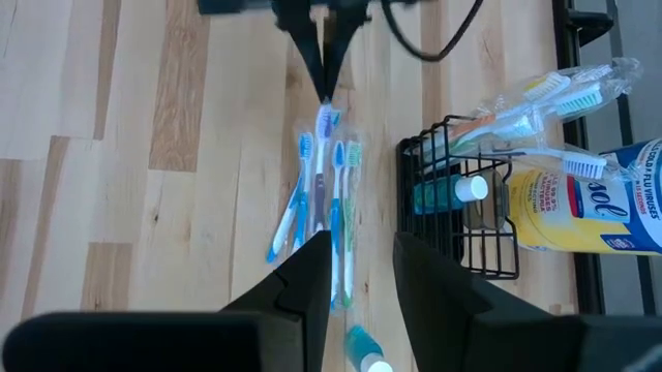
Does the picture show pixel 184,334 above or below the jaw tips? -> Pixel 184,334 appears below the jaw tips in the picture.
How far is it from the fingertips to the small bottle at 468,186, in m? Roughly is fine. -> About 0.24 m straight-line.
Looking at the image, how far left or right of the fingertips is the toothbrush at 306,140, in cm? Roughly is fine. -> About 4 cm to the left, I think.
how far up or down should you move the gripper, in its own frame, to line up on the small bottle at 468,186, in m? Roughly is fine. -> The gripper should go 0.05 m down.
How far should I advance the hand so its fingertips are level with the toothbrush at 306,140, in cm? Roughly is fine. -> 26 cm.
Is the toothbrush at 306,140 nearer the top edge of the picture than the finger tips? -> Yes.
